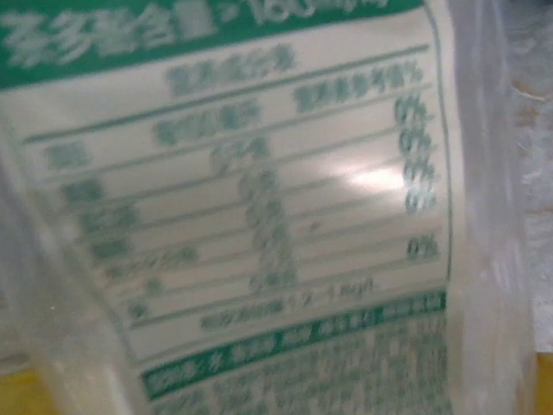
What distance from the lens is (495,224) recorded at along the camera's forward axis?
0.121 meters

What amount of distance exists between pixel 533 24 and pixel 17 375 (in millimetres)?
139

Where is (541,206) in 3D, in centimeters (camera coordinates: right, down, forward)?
(7.8, 0.0, 12.6)

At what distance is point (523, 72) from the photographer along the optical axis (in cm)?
11.2

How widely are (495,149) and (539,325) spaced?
6.5 cm

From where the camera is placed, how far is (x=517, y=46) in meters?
0.109

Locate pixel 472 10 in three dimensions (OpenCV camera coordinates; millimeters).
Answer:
(46, -47, 102)

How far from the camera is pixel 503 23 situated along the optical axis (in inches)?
4.19

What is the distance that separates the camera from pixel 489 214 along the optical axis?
0.394ft

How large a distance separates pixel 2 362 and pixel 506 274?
0.427ft

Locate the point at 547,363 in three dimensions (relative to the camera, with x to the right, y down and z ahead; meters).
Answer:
(0.052, 0.030, 0.080)

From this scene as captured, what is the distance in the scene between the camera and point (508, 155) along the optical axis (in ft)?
0.385

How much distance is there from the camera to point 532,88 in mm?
114

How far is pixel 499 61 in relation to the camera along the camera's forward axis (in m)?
0.109

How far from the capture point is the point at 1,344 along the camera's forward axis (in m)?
0.095

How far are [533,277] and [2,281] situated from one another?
141 mm
